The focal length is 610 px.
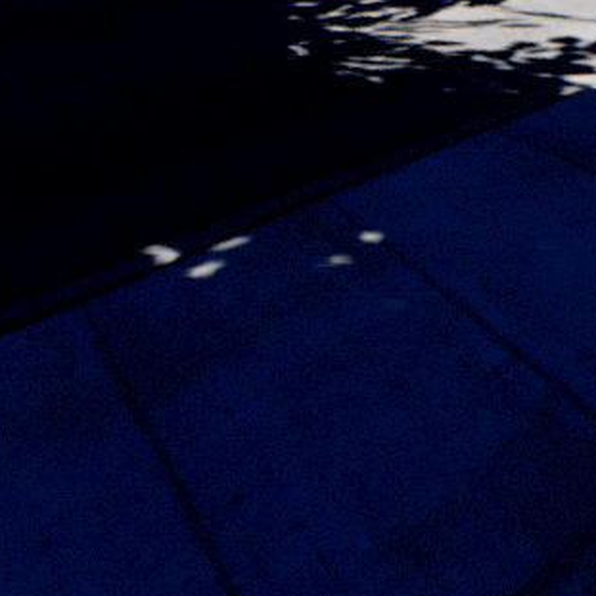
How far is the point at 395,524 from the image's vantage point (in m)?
3.31

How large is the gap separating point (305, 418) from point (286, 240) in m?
1.70

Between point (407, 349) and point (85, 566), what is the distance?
2100 millimetres

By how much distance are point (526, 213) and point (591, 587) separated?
2.83 m

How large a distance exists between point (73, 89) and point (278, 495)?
20.7 ft

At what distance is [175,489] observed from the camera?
356 cm

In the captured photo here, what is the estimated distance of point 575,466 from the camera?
3.41 meters

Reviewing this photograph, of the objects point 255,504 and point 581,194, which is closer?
point 255,504

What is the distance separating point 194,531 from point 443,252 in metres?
2.57

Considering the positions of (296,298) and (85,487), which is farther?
(296,298)

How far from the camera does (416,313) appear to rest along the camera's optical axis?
4264 millimetres

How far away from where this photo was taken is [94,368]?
4246 millimetres

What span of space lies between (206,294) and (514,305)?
2.22m

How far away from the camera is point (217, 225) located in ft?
17.4

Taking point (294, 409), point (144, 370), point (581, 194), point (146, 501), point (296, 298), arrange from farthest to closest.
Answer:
point (581, 194)
point (296, 298)
point (144, 370)
point (294, 409)
point (146, 501)

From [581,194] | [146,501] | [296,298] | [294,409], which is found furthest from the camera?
[581,194]

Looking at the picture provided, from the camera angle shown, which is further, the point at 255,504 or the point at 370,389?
the point at 370,389

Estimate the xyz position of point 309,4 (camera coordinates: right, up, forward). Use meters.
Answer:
(0.19, 4.92, 9.59)

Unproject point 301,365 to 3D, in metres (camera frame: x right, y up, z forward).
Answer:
(0.04, -0.39, 4.05)

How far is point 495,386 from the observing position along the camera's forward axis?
150 inches

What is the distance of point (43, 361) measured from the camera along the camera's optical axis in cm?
436

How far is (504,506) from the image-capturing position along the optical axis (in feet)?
10.8

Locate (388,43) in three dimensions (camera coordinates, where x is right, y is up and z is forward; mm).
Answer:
(1266, 3588, 8050)
